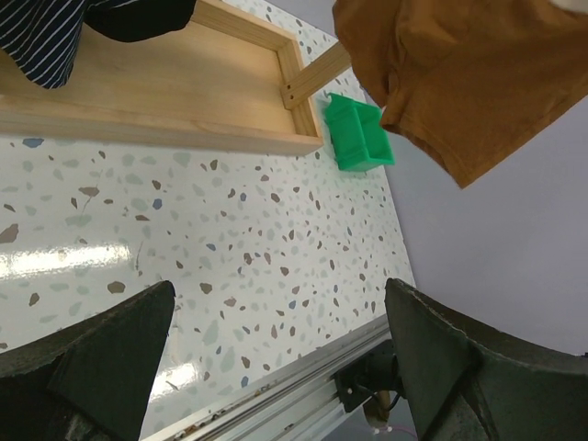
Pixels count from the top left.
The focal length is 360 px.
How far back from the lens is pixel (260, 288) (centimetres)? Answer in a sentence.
Pixel (260, 288) has a depth from the camera of 55.3 cm.
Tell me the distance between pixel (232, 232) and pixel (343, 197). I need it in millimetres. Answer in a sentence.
Pixel (232, 232) and pixel (343, 197) sit about 316 mm from each other.
